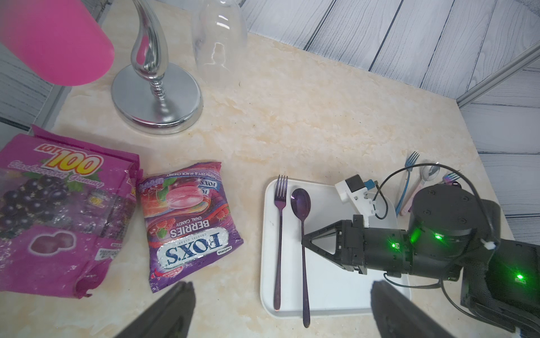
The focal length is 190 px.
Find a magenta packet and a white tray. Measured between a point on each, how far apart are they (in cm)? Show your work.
Magenta packet: pixel (68, 181), depth ≈ 22.5 cm
White tray: pixel (338, 289), depth ≈ 33.6 cm
Difference in the image plane ≈ 40.2 cm
Depth difference = 33.6 − 22.5 = 11.1 cm
Total distance = √(difference in the image plane² + depth difference²) = √(40.2² + 11.1²) = 41.7 cm
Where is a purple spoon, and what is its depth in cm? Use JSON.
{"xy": [301, 202], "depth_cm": 35.5}
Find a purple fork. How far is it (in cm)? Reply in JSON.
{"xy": [280, 197], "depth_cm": 35.2}
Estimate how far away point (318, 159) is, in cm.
42.6
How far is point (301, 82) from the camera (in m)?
0.50
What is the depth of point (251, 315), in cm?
28.6
